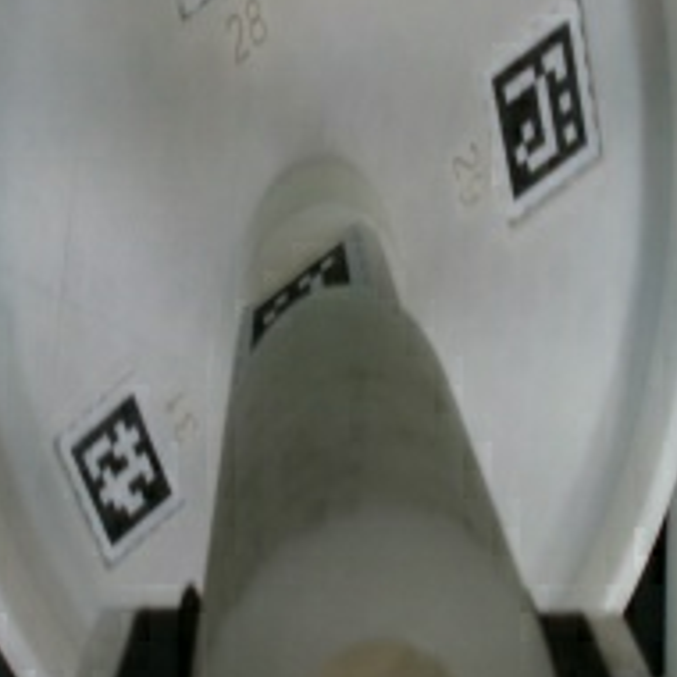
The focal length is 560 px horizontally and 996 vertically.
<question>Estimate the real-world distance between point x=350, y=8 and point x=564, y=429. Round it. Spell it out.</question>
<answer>Four inches.</answer>
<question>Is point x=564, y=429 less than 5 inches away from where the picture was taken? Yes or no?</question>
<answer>No.</answer>
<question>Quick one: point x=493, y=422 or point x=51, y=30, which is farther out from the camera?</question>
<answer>Point x=493, y=422.</answer>
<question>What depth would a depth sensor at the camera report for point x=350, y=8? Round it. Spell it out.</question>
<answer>Five inches.</answer>
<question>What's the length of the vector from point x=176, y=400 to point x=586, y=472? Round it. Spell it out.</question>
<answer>Five inches.</answer>
